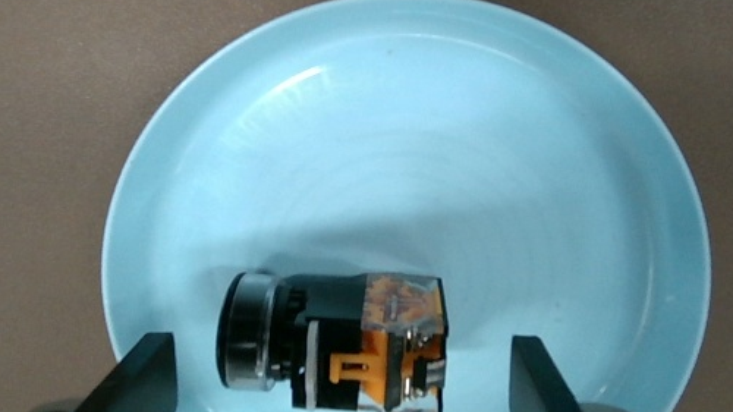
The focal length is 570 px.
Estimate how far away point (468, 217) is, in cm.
18.3
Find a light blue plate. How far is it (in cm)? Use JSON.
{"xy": [430, 134], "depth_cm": 17.6}
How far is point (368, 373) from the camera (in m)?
0.160
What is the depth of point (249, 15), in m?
0.175
